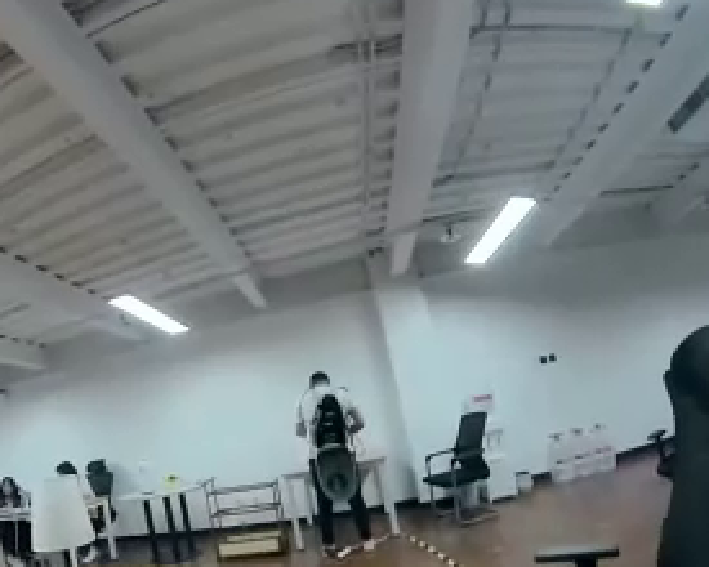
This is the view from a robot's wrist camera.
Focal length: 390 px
Prompt: Determine whether the surface at (341, 344) or the surface at (184, 176) is closer to the camera. Tell me briefly.
Response: That's the surface at (184, 176).

Prompt: Say which is more distant from the camera: the surface at (204, 27) or the surface at (287, 315). Tell me briefly.
Response: The farther one is the surface at (287, 315).

Prompt: Which is further off, the surface at (313, 140) or the surface at (290, 63)? Tell me briefly.
Response: It would be the surface at (313, 140).

Prompt: Please report the distance between the lens and the surface at (534, 73). No need to be exact. Tell me briefly.
Response: The camera is 2.8 meters from the surface at (534, 73).

